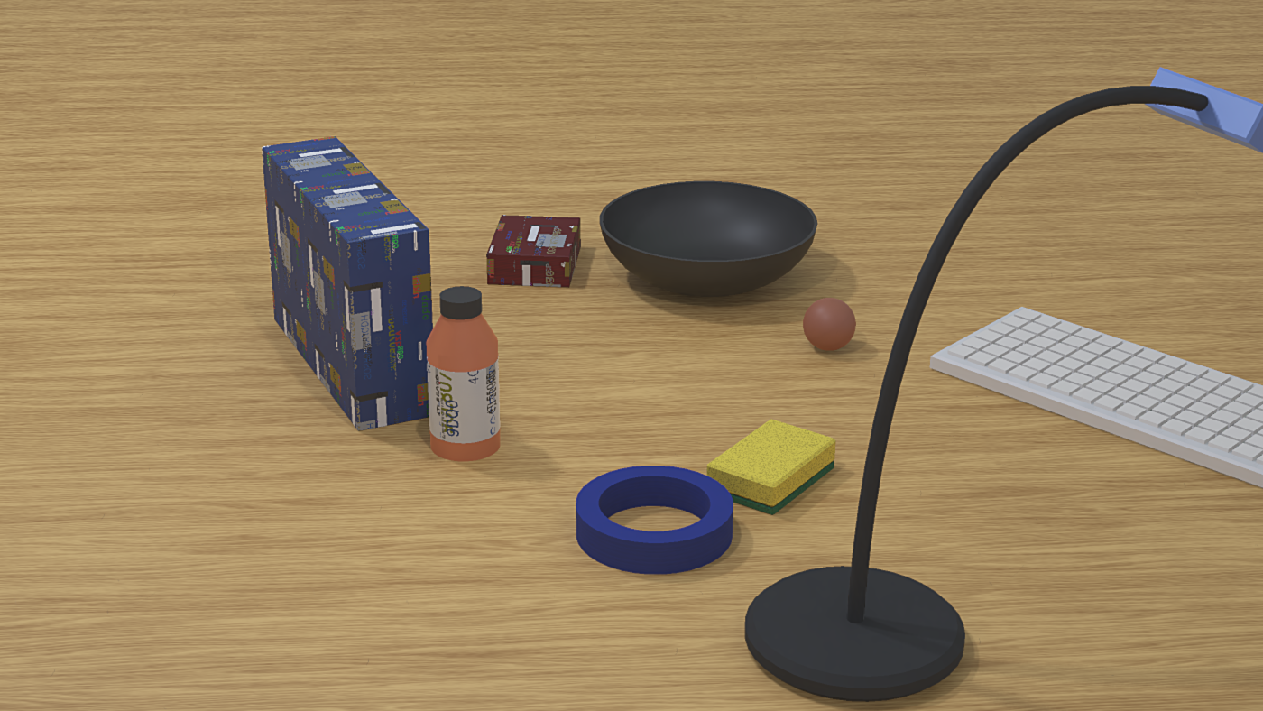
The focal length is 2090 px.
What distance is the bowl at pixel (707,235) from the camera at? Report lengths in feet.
about 6.2 feet

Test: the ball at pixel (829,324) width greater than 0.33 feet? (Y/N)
N

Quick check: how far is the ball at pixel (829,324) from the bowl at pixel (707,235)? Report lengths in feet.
about 0.8 feet

